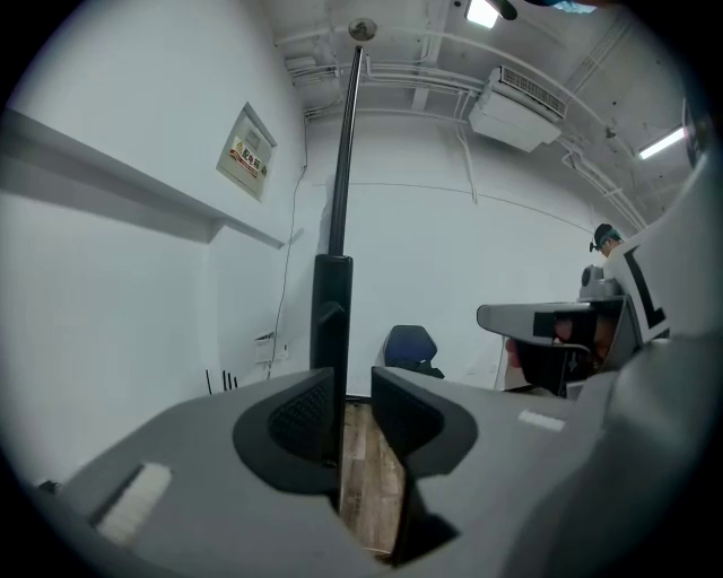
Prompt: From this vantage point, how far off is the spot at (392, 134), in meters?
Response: Roughly 1.522 m.

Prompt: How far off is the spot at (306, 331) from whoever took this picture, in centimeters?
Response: It's about 154.1 cm away.

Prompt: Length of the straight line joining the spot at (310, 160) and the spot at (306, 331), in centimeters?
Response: Just about 180.3 cm.

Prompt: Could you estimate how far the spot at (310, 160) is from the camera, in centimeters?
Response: Estimated at 157.9 cm.

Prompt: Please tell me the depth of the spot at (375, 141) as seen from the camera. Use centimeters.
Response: Its depth is about 153.5 cm.

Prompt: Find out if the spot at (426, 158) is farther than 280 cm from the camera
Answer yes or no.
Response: No.

